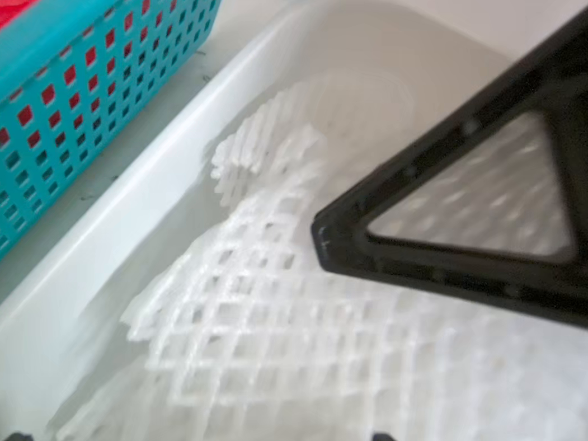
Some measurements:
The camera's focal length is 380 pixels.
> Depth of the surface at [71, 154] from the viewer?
13.7 cm
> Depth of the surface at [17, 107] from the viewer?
9.5 cm
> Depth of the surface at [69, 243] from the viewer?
11.5 cm
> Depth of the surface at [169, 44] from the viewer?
16.0 cm
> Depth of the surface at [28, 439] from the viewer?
7.6 cm
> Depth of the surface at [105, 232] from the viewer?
12.6 cm
